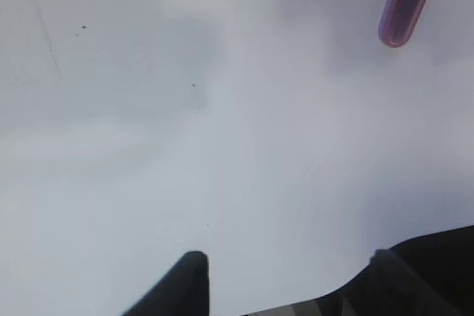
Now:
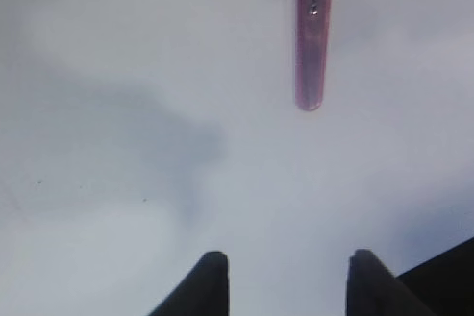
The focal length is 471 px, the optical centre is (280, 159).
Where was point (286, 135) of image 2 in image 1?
[359, 64]
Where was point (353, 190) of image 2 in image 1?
[403, 142]
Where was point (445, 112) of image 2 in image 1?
out of view
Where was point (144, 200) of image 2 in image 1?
[192, 86]
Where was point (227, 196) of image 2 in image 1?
[279, 109]
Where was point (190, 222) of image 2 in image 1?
[232, 125]
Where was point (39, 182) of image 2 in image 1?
[81, 27]
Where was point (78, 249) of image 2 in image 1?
[103, 117]
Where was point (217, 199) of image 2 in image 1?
[268, 109]
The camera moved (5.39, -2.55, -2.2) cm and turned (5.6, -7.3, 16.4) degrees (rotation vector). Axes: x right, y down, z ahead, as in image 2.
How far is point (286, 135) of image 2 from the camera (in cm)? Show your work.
In image 1: (359, 64)
Lens distortion: small
Corrected for the turn = (359, 64) rotated by (-5.6, 7.3, -16.4) degrees = (395, 82)
Parallax in x = 395 - 286 = 109 px
Pixels from centre = 395 - 280 = 115 px
Depth = (focal length * move right - pixels from centre * move ahead) / parallax = (471 * 5.39 - 115 * (-2.2)) / 109 = (2538.69 - (-253)) / 109 = 2791.69 / 109 = 25.6 cm
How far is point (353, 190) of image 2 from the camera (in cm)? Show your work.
In image 1: (403, 142)
Lens distortion: small
Corrected for the turn = (403, 142) rotated by (-5.6, 7.3, -16.4) degrees = (465, 144)
Parallax in x = 465 - 353 = 112 px
Pixels from centre = 465 - 280 = 185 px
Depth = (focal length * move right - pixels from centre * move ahead) / parallax = (471 * 5.39 - 185 * (-2.2)) / 112 = (2538.69 - (-407)) / 112 = 2945.69 / 112 = 26.3 cm
